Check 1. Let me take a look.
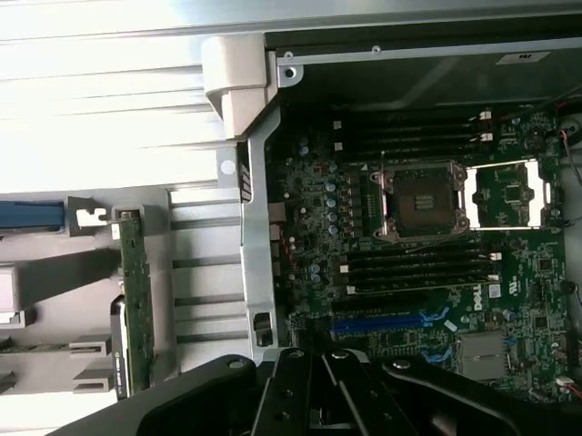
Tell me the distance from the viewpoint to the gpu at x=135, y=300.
0.305 meters
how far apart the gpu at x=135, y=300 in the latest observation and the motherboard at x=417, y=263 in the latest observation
0.264 meters
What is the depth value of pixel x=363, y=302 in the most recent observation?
0.354 meters
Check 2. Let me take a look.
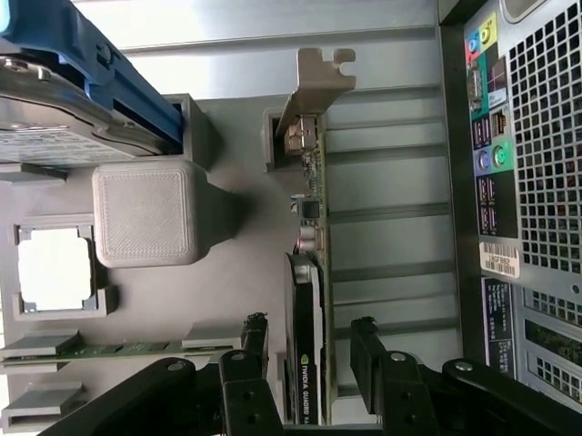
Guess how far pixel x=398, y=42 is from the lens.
0.236 meters
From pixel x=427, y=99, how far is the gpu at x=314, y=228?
0.139 meters
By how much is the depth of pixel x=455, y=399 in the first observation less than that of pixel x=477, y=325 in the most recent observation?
0.143 meters
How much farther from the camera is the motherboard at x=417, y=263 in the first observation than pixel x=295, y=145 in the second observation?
0.175 meters
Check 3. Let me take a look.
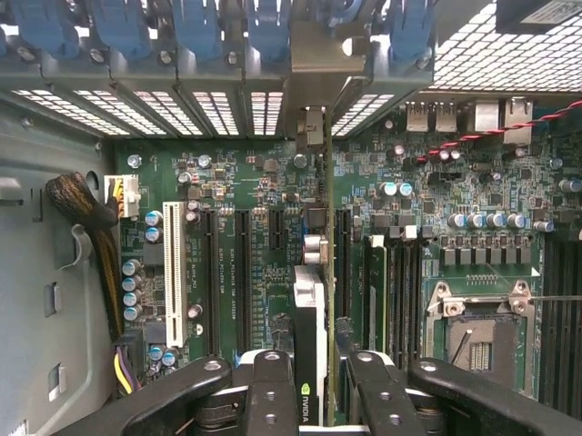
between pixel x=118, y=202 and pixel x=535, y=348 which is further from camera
pixel x=535, y=348
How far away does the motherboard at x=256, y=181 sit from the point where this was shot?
0.221 meters
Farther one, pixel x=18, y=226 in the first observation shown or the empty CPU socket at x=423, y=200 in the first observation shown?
the empty CPU socket at x=423, y=200 in the first observation shown
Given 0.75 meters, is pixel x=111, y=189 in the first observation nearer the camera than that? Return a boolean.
true
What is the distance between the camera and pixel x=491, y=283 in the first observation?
0.358 meters
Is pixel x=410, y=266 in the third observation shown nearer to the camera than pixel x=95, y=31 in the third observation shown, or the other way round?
pixel x=95, y=31 in the third observation shown
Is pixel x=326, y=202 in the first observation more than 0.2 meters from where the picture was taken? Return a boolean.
true
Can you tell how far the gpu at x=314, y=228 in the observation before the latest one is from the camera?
0.164 meters
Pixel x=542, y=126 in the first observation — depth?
0.355 meters
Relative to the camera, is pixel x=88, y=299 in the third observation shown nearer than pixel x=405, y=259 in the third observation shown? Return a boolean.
true
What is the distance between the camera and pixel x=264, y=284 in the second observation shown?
0.236 meters
